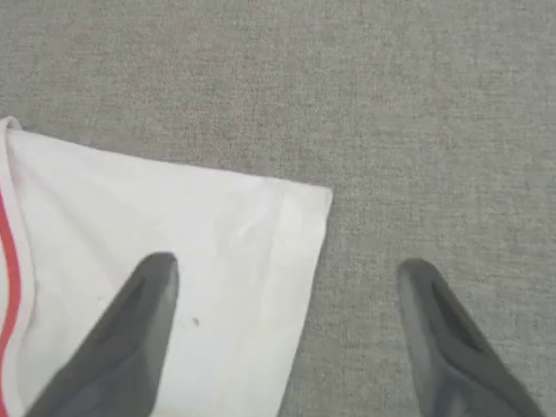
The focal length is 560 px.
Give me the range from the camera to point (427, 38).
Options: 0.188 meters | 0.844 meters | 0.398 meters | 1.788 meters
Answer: 0.188 meters
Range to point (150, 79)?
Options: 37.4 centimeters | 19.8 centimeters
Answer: 19.8 centimeters
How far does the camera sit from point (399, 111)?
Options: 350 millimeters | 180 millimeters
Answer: 180 millimeters
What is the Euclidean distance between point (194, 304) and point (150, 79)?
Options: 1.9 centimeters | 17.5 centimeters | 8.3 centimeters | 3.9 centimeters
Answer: 8.3 centimeters
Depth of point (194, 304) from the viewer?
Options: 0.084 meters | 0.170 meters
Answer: 0.170 meters
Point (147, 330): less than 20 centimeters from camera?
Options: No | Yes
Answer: Yes
